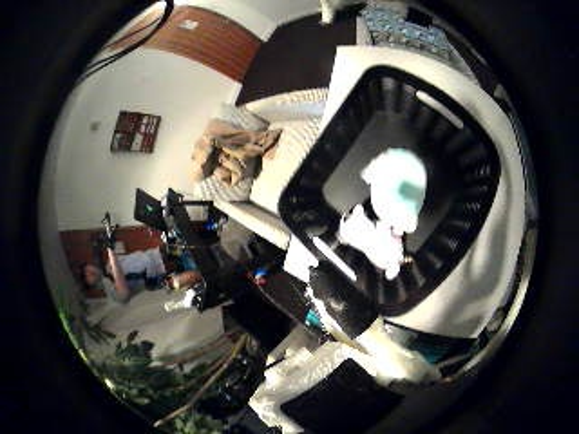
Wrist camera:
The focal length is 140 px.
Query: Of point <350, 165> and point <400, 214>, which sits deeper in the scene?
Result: Point <350, 165> is further.
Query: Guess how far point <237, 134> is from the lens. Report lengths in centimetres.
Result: Depth: 73.5 centimeters.
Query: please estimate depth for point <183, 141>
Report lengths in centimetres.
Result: It's about 157.0 centimeters away.
